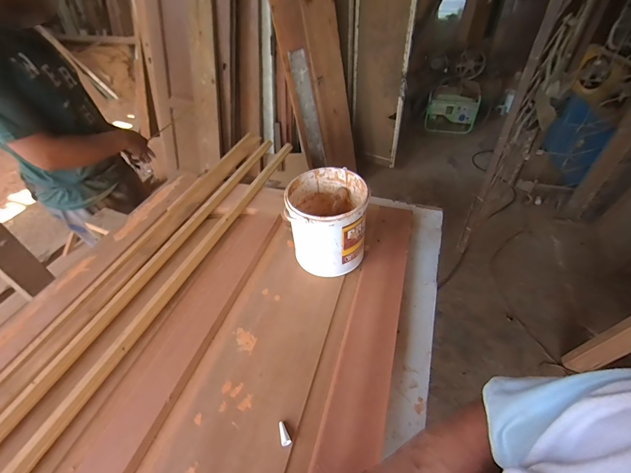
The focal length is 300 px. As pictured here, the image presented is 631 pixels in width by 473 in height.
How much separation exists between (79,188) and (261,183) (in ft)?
2.10

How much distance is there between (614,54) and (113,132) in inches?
113.72

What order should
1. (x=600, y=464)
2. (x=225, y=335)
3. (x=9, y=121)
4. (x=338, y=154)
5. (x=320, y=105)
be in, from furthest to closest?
(x=338, y=154), (x=320, y=105), (x=9, y=121), (x=225, y=335), (x=600, y=464)

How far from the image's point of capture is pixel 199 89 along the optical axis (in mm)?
1889

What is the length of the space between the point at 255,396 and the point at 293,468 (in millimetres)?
127

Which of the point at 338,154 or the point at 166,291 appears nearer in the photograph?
the point at 166,291

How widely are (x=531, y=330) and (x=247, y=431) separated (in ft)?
5.20

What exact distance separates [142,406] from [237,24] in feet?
6.37

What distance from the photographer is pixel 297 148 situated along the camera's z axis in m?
2.27

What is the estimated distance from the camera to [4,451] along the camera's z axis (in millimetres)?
495

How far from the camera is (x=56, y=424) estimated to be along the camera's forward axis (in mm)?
513

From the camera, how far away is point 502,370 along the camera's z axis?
145.0 centimetres

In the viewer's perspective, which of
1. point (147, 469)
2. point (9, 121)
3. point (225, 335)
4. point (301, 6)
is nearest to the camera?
point (147, 469)

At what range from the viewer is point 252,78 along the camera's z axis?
1917 millimetres

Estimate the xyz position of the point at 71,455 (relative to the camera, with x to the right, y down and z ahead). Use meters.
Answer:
(-0.400, 0.359, 0.498)

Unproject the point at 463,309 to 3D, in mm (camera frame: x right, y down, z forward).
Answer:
(811, 401, 1663)

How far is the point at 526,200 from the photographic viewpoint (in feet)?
7.36

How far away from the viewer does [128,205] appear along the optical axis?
3.990 feet

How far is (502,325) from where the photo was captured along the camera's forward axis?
156.6cm

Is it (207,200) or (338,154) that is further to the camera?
(338,154)

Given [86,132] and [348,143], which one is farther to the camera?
[348,143]

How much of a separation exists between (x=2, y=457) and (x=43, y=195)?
2.855 ft

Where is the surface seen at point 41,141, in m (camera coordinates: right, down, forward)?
(-0.772, -0.268, 0.857)
